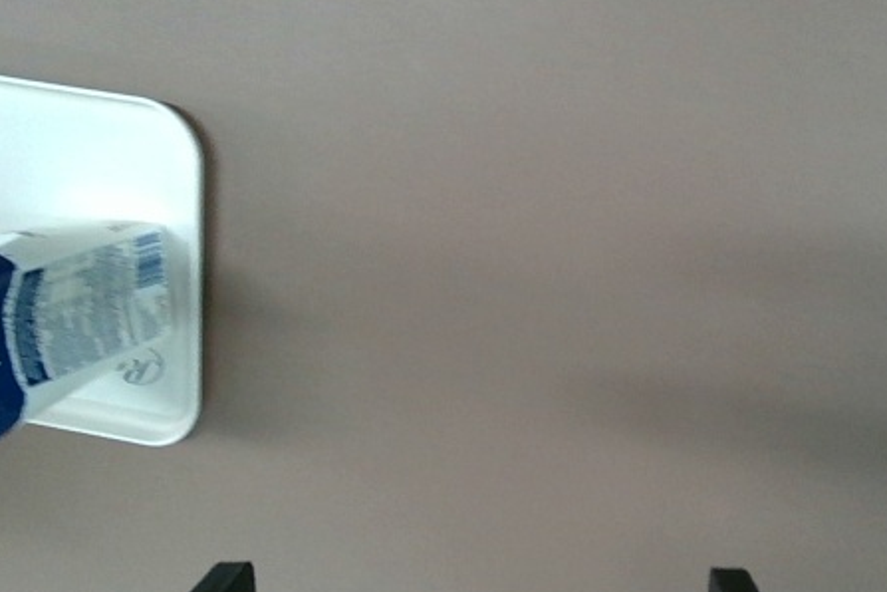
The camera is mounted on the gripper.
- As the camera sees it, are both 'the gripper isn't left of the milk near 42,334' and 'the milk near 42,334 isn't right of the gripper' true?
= yes
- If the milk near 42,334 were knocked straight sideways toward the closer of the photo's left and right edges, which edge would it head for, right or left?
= left
